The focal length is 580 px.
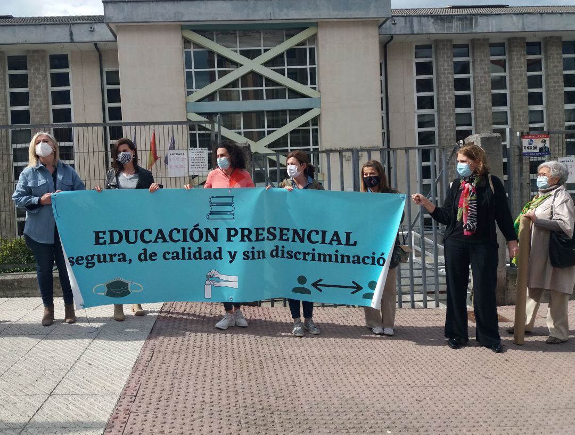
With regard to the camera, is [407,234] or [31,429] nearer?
[31,429]

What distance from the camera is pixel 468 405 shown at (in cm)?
443

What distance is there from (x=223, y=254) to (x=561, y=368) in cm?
339

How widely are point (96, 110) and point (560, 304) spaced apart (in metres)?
21.7

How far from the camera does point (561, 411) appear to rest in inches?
172

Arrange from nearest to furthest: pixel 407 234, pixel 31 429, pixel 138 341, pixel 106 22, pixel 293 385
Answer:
1. pixel 31 429
2. pixel 293 385
3. pixel 138 341
4. pixel 407 234
5. pixel 106 22

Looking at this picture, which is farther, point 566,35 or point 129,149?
point 566,35

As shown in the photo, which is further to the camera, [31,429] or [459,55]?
[459,55]

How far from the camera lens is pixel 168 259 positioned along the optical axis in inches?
236

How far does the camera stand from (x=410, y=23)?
77.9ft

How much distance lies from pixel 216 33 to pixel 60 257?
60.4 ft

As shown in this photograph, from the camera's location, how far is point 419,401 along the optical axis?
4516mm

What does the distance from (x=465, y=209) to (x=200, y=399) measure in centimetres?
297

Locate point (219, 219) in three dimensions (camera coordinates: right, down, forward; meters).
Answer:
(-0.70, 0.02, 6.00)

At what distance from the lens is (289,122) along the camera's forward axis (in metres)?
23.3

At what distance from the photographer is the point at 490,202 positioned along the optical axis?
549cm

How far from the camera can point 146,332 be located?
588 cm

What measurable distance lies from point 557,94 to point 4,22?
25.3m

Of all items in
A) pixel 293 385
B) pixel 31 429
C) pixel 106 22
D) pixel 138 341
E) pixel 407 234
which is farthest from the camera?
pixel 106 22

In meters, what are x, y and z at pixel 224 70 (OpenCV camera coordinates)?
(-2.50, -5.84, 22.95)

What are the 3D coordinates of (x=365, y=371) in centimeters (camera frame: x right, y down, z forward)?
(69, 136, 509)

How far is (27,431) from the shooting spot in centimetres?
377

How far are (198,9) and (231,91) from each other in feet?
10.9
